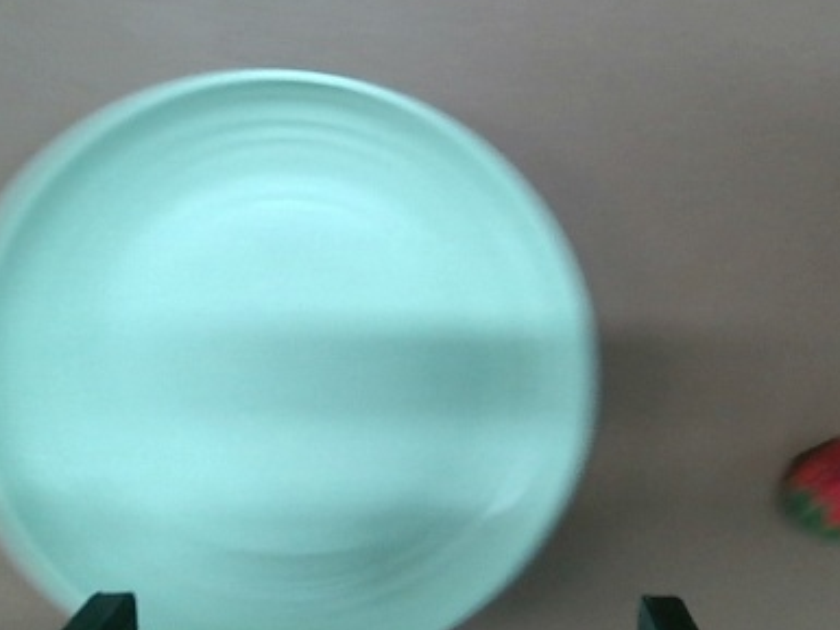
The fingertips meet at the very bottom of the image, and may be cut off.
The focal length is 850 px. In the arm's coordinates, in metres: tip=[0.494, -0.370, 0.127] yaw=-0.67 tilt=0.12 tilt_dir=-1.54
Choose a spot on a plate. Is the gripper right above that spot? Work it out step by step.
Plate: at (88, 395)
Spot straight below the gripper: (384, 410)
Offset right in the picture ≈ -0.099 m
Offset up in the picture ≈ 0.009 m
Picture right, in the arm's axes = (cos(yaw), sin(yaw)) = (cos(-0.67), sin(-0.67)) = (0.784, -0.621)
Picture up, in the arm's axes = (-sin(yaw), cos(yaw)) = (0.621, 0.784)
Move = offset right * picture right + offset up * picture up = -0.099 * (0.784, -0.621) + 0.009 * (0.621, 0.784) = (-0.072, 0.069) m
Target = tip + move = (0.494, -0.370) + (-0.072, 0.069) = (0.422, -0.301) m
Distance to move = sqrt((-0.072)^2 + 0.069^2) = 0.100 m
Lined up (within 0.02 m)? 0.100 >= 0.02, so no
